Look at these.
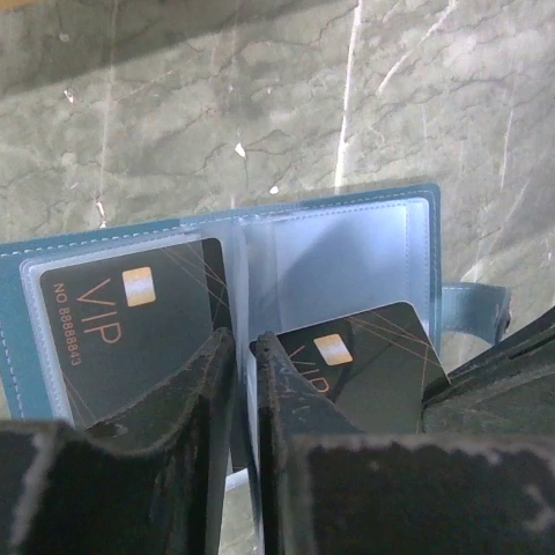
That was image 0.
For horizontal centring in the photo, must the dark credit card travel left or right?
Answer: right
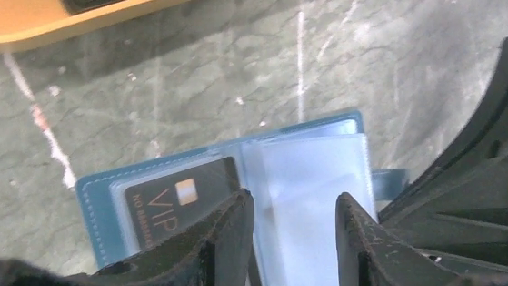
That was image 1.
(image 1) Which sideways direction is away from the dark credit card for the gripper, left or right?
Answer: right
